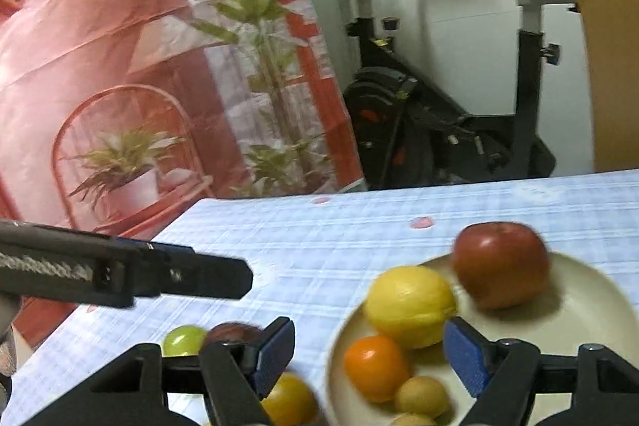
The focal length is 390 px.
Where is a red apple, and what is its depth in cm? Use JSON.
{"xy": [501, 263], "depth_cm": 23.8}
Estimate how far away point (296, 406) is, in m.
0.206
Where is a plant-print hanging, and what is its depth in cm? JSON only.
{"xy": [112, 71], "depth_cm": 76.4}
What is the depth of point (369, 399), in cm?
22.2
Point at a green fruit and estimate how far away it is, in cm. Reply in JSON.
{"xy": [182, 338], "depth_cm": 27.0}
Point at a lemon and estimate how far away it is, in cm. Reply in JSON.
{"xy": [409, 304], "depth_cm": 23.5}
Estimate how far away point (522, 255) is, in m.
0.235
